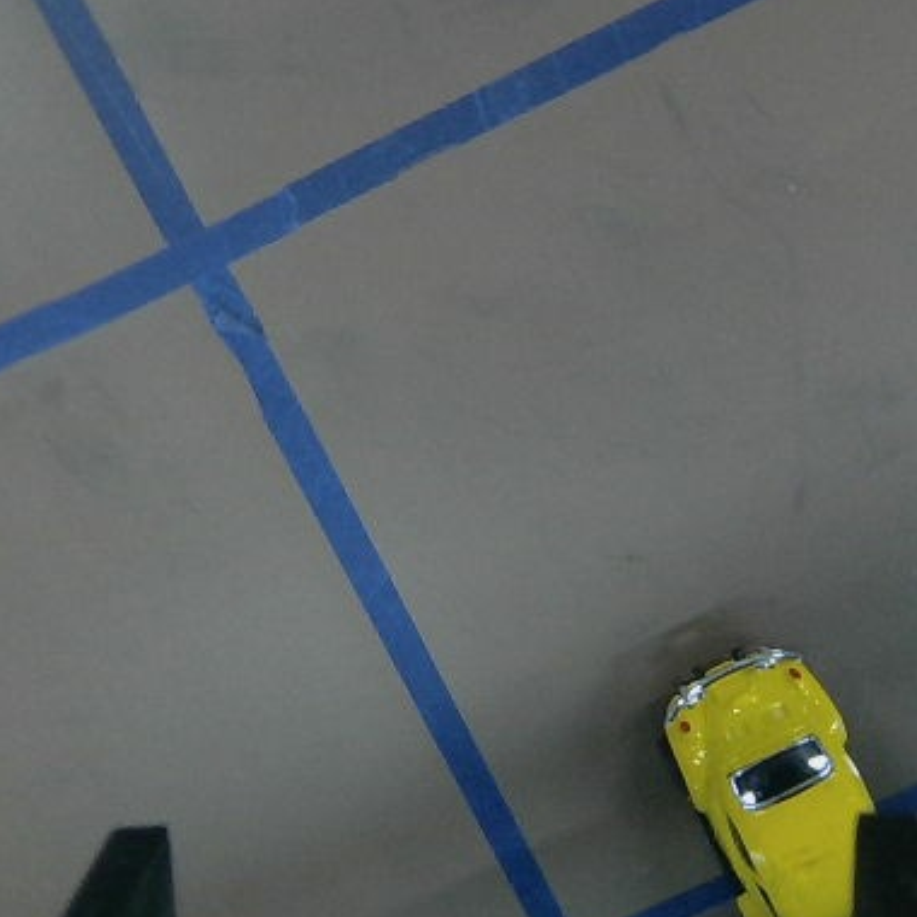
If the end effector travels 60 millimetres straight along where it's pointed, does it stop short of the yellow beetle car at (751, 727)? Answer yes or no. Yes
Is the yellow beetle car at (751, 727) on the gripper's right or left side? Right
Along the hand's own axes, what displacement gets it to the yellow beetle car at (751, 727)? 66 millimetres to the right / 20 millimetres down / 105 millimetres forward
